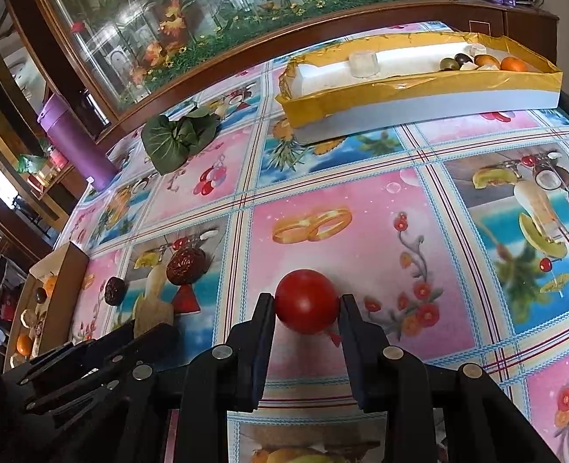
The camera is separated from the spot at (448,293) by 4.5 inches.
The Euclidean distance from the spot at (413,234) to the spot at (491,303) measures 2.4 inches.
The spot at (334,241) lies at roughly 6.4 inches from the camera.
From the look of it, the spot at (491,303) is 3.9 inches from the camera.
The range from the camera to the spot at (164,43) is 36.8 inches.
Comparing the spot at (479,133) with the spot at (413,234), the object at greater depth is the spot at (479,133).
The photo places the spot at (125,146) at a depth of 20.3 inches.
